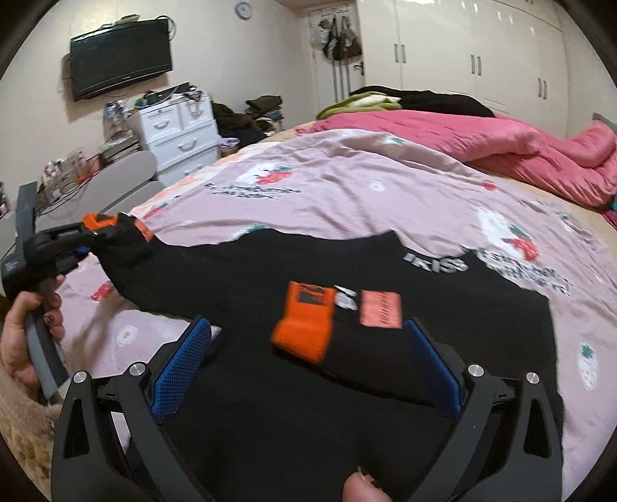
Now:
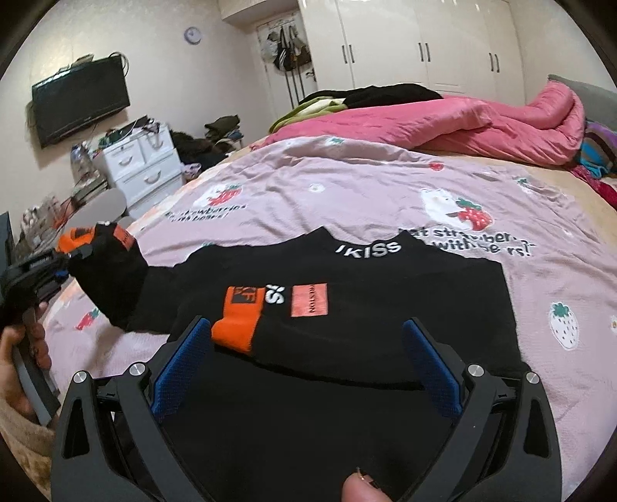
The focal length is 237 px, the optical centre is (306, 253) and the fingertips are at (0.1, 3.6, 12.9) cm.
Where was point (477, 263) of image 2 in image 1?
[530, 294]
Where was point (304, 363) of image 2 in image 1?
[382, 380]
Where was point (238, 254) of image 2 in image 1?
[300, 244]
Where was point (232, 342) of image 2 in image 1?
[298, 348]
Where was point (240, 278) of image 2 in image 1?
[303, 273]
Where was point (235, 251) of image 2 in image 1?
[296, 240]
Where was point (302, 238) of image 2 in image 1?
[371, 238]
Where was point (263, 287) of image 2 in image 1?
[331, 288]
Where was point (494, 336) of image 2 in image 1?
[539, 368]
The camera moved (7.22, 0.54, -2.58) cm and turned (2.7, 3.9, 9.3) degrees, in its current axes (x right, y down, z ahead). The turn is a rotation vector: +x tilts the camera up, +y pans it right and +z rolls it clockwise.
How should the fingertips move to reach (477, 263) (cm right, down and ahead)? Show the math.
Match in image 1: (530, 294)
Lens distortion: too large to triangulate
Depth by eye ~ 25.8 cm
Right of the camera ~ 22.9 cm
Down from the camera ~ 1.3 cm
Offset = (right, down, depth) - fingertips = (22.9, 1.3, 25.8) - (0.1, 3.6, 12.9) = (22.8, -2.3, 12.9) cm
Would closing now pinch that exact spot? no
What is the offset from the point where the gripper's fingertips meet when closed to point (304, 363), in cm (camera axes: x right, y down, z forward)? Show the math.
Match in image 1: (382, 380)
Lens distortion: too large to triangulate
Depth by eye ~ 19.8 cm
Right of the camera ~ -0.2 cm
Down from the camera ~ 9.9 cm
Offset = (right, down, depth) - fingertips = (-0.2, 9.9, 19.8) - (0.1, 3.6, 12.9) = (-0.3, 6.3, 6.9) cm
Would closing now pinch that exact spot? no
